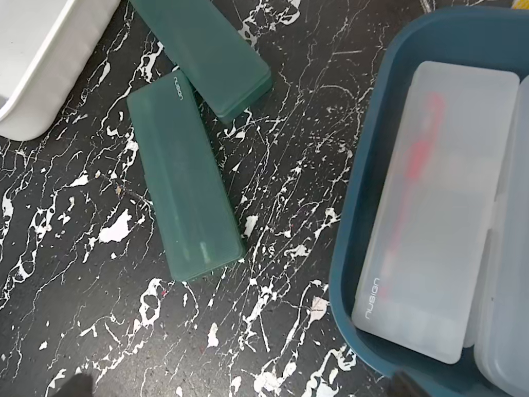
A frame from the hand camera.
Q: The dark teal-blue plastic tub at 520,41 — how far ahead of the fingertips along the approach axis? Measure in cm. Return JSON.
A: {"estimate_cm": 20.8}
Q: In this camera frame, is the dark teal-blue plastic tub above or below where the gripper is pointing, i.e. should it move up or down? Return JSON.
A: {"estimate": "up"}
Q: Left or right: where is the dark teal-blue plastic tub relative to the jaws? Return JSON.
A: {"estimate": "right"}
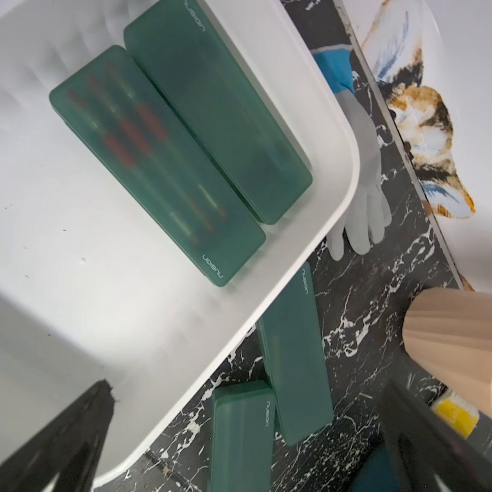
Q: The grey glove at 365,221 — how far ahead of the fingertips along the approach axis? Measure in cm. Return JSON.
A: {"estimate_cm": 24.0}
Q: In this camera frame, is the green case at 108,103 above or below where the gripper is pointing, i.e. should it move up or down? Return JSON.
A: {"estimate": "up"}
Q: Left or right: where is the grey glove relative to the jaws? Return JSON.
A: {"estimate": "right"}
